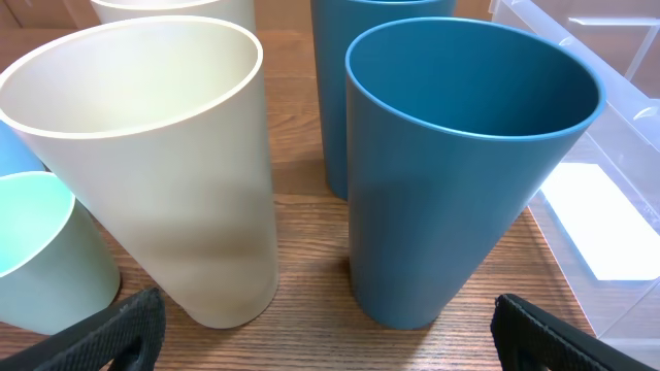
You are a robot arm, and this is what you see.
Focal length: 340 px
The gripper's remaining advance to be level with the blue cup at pixel (475, 101) is 10 centimeters.
Relative to the jaws, the side-to-side position of the blue cup at pixel (475, 101) is 7 centimeters right.
To line the gripper up with the blue cup at pixel (475, 101) in its own frame, it must move 4 centimeters up.
